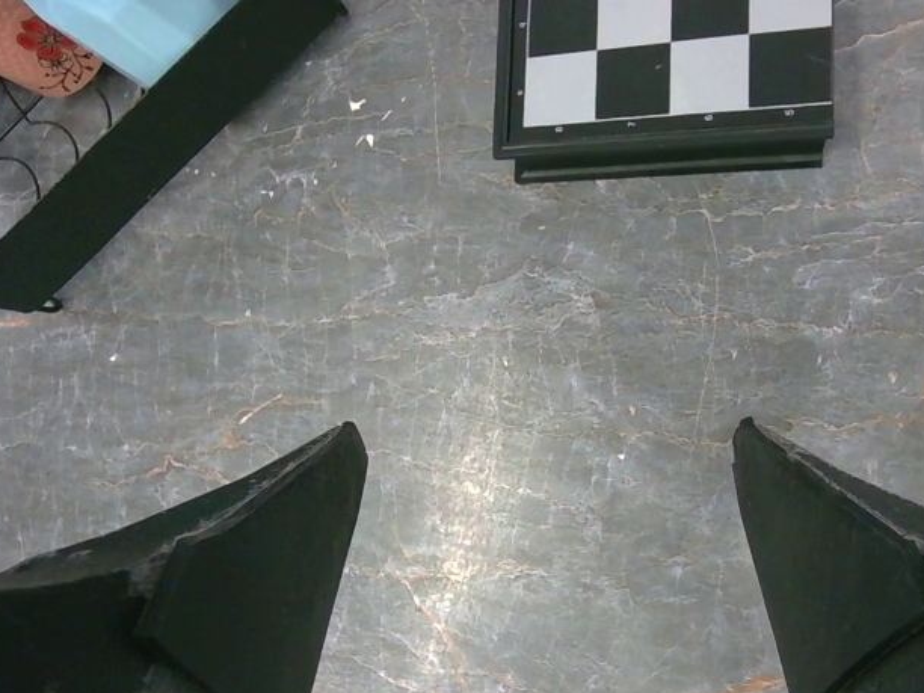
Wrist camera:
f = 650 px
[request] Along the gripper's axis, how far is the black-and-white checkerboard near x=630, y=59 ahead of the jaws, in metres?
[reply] 0.227
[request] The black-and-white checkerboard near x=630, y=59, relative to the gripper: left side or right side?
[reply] right
